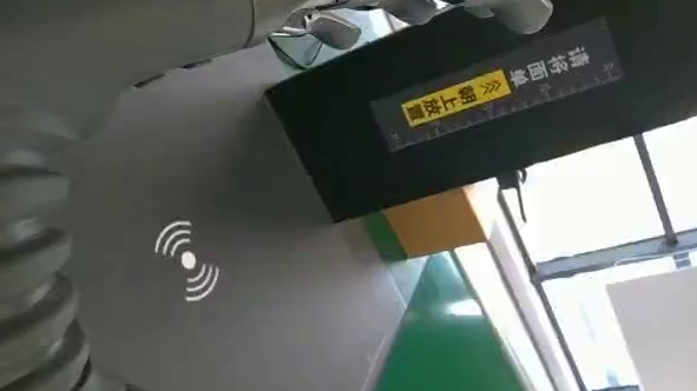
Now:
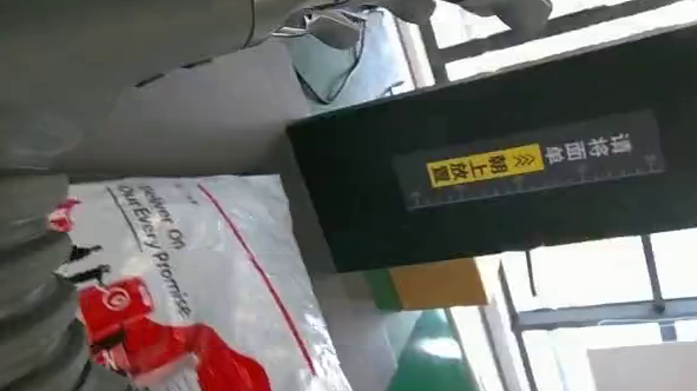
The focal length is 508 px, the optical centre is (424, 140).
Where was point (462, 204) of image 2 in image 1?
[440, 138]
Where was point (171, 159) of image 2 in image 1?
[155, 125]
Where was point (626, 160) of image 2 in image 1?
[586, 72]
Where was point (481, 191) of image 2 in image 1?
[455, 123]
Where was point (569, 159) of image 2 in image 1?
[532, 79]
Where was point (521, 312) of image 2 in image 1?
[539, 263]
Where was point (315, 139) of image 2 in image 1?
[294, 97]
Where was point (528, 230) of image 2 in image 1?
[506, 154]
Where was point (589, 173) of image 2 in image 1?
[553, 90]
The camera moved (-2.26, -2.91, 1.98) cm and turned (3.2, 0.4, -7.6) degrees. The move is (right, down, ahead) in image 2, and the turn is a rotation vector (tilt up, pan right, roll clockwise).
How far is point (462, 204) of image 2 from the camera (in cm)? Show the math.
In image 1: (440, 138)
Lens distortion: small
Corrected for the turn = (440, 138) rotated by (-3.2, -0.4, 7.6) degrees = (435, 168)
Parallax in y = 168 − 204 = -36 px
Pixels from centre = 168 − 140 = 28 px
Depth = (focal length × move down − pixels from centre × move ahead) / parallax = (508 × (-2.91) − 28 × 1.98) / (-36) = (-1478.28 − 55.44) / (-36) = -1533.72 / (-36) = 42.6 cm
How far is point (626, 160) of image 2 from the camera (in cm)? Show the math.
In image 1: (586, 72)
Lens distortion: small
Corrected for the turn = (586, 72) rotated by (-3.2, -0.4, 7.6) degrees = (587, 122)
Parallax in x = 587 − 626 = -39 px
Pixels from centre = 587 − 424 = 163 px
Depth = (focal length × move right − pixels from centre × move ahead) / parallax = (508 × (-2.26) − 163 × 1.98) / (-39) = (-1148.08 − 322.74) / (-39) = -1470.82 / (-39) = 37.7 cm
